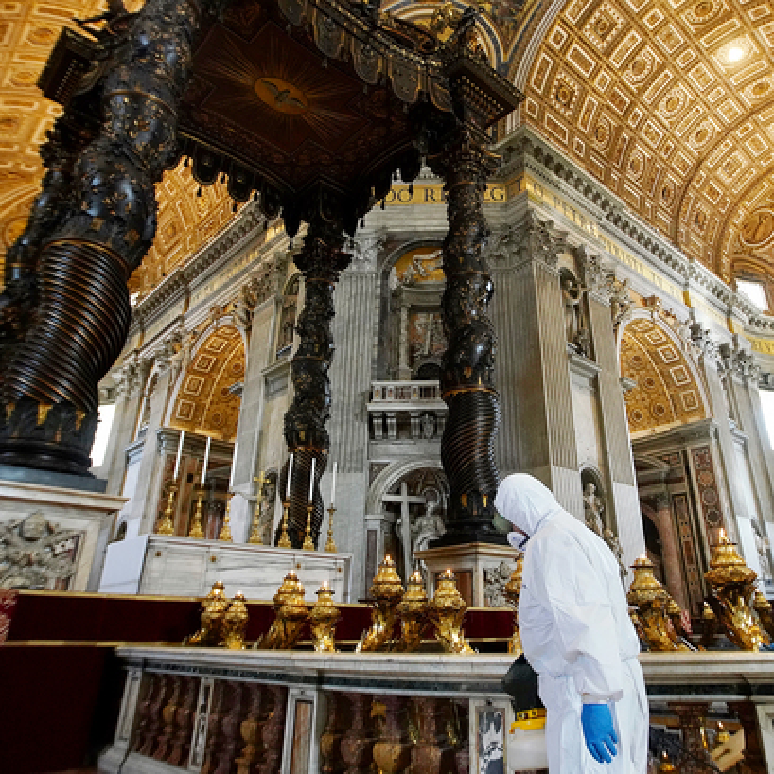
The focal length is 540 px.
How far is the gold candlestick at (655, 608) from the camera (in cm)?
198.9
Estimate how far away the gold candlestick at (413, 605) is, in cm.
224.8
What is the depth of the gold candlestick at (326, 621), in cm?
245.5
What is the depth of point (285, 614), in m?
2.533
